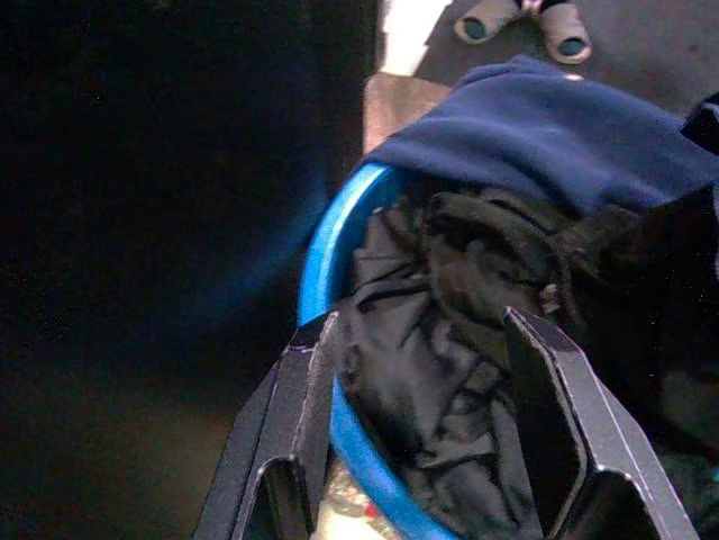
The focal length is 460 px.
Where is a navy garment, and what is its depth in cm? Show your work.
Location: (525, 129)
Edges: (535, 196), (565, 75)
Size in the image = sqrt((565 - 535)^2 + (196 - 75)^2) = 125 px
True size: about 7.7 cm
Depth = focal length * true size / size in the image = 460 * 7.7 / 125 = 28.3 cm
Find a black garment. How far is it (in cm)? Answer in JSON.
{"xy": [440, 269], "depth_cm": 28.5}
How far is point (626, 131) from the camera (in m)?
0.266
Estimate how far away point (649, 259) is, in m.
0.219
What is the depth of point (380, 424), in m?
0.237
